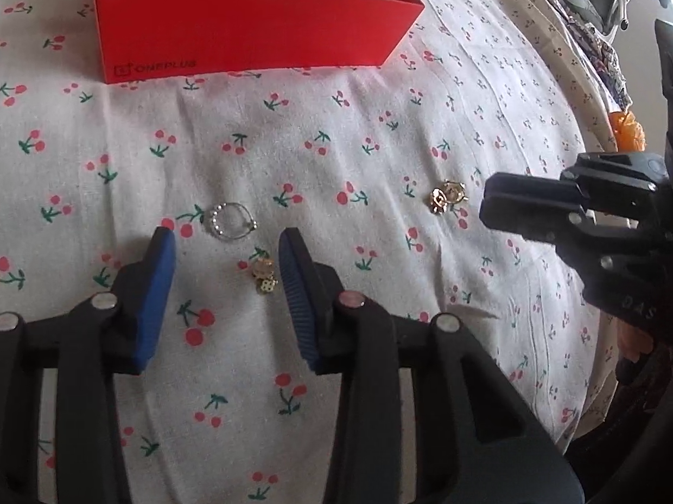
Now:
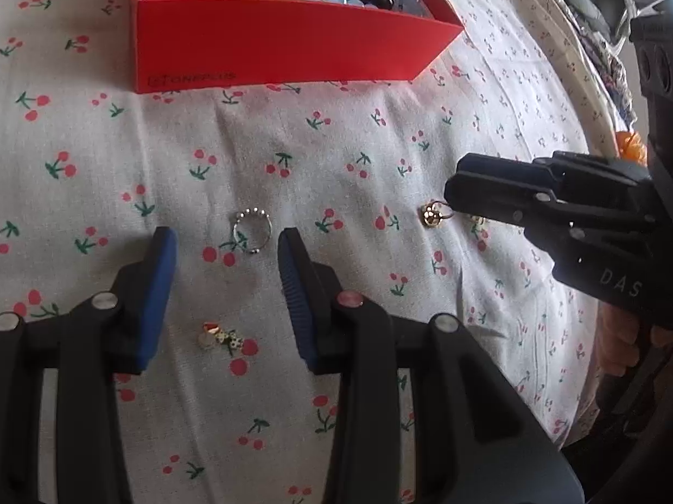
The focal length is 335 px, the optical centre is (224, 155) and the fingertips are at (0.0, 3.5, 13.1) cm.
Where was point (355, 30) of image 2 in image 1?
[309, 13]
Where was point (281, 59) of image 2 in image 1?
[239, 47]
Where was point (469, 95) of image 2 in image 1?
[441, 77]
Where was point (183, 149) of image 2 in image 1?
[145, 129]
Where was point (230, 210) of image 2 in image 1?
[188, 185]
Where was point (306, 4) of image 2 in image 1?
out of view
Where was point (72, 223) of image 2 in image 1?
[38, 192]
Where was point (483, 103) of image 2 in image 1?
[458, 85]
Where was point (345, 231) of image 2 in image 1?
[305, 205]
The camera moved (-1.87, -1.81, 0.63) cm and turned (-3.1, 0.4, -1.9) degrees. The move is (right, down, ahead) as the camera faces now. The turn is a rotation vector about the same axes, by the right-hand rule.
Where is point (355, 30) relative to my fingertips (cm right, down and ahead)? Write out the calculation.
Match in image 1: (309, 13)
Lens distortion: too large to triangulate
Depth ≈ 13.6 cm
Right of the camera ≈ 5.9 cm
Down from the camera ≈ -5.7 cm
Offset = (right, down, depth) − fingertips = (5.9, -5.7, 13.6) − (0.0, 3.5, 13.1) = (5.9, -9.2, 0.5) cm
Would closing now pinch that exact spot? no
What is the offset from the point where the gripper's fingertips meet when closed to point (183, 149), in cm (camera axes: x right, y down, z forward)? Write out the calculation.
Match in image 1: (145, 129)
Lens distortion: small
Corrected for the turn = (145, 129) rotated by (3.1, -0.4, 1.9) degrees = (143, 108)
Shift in y = 108 − 149 = -41 px
Pixels from centre = 108 − 155 = -47 px
Depth = (focal length × move down − pixels from centre × move ahead) ÷ shift = (335 × (-1.81) − (-47) × 0.63) ÷ (-41) = (-606.35 − (-29.61)) ÷ (-41) = -576.74 ÷ (-41) = 14.1 cm
Right of the camera = (x − centre x) × depth ÷ focal length = (183 − 224) × 14.1 ÷ 335 = -1.7 cm
Down from the camera = (y − centre y) × depth ÷ focal length = (149 − 155) × 14.1 ÷ 335 = -0.3 cm
Offset = (right, down, depth) − fingertips = (-1.7, -0.3, 14.1) − (0.0, 3.5, 13.1) = (-1.7, -3.8, 1.0) cm
Would closing now pinch that exact spot? no
